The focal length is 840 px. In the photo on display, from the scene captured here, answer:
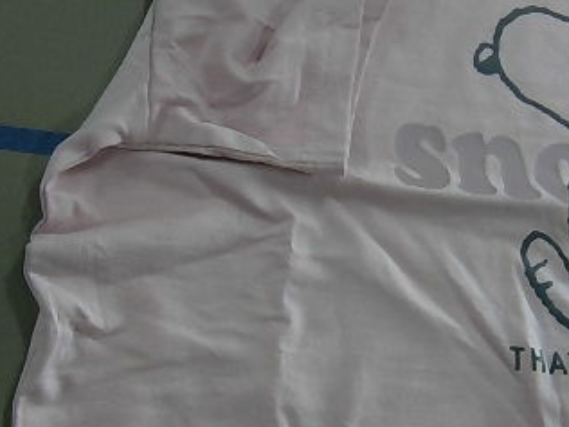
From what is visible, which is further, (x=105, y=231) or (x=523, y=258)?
(x=523, y=258)

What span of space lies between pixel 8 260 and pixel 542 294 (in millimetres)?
223

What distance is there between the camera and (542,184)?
1.249ft

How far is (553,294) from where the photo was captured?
366 millimetres

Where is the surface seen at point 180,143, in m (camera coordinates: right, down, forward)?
(-0.042, -0.028, 0.336)

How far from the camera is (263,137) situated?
0.34 m

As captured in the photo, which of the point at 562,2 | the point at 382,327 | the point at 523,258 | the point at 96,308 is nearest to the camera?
the point at 96,308

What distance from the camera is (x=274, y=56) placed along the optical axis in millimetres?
359

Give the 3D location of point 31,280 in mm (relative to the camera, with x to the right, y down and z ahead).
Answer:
(-94, 25, 307)

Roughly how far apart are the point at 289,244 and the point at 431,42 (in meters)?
0.12

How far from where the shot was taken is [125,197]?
32.7 cm

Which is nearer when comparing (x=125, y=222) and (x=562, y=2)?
(x=125, y=222)

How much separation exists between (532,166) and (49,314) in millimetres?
220

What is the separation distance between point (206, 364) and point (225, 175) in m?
0.08

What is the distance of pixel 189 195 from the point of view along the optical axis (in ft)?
1.10

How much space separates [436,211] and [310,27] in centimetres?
9.7

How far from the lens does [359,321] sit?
0.34m

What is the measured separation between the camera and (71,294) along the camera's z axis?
12.21 inches

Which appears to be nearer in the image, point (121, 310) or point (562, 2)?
point (121, 310)

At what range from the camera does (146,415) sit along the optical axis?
0.31 metres

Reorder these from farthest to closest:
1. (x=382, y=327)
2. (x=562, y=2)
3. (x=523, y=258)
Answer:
(x=562, y=2) > (x=523, y=258) > (x=382, y=327)

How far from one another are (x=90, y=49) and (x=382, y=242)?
14.4cm

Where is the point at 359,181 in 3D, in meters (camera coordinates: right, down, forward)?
(0.031, -0.014, 0.356)
